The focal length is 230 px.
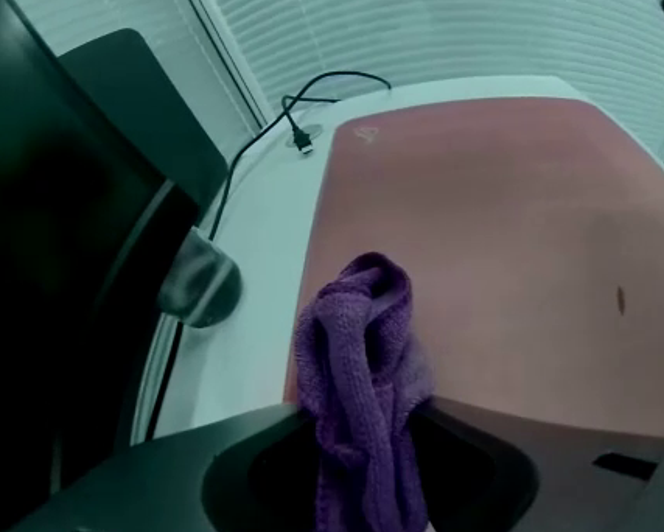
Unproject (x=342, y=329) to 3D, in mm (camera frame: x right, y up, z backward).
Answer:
(4, -23, -83)

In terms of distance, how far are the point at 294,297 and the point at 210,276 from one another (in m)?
0.068

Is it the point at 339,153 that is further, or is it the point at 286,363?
the point at 339,153

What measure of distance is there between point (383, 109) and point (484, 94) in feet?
0.518

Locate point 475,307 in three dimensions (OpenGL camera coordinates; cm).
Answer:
(8.5, -2.4, -12.2)

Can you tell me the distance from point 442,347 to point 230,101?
1.787 ft

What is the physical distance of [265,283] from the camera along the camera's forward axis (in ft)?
0.655

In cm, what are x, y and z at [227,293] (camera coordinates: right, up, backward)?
(-8.7, -2.2, -19.2)

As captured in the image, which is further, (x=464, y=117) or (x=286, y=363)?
(x=464, y=117)

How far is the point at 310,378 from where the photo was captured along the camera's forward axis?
84 millimetres

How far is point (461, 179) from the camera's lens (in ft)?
0.600

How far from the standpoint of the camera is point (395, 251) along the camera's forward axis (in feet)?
0.547

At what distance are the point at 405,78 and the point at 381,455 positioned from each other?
57.6 centimetres

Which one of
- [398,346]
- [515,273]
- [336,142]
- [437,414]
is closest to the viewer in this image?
[437,414]

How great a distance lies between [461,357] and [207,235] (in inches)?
11.10

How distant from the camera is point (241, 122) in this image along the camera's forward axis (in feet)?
1.458

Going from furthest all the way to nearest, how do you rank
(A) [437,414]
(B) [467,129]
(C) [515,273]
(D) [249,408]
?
(B) [467,129] → (D) [249,408] → (C) [515,273] → (A) [437,414]

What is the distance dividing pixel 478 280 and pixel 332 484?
13.5 centimetres

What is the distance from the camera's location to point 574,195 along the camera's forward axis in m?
0.130

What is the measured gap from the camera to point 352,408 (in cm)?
7.1

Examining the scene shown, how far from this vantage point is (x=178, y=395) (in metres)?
0.170

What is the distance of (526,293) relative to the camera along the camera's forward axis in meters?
0.113

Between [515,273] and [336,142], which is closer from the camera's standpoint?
[515,273]
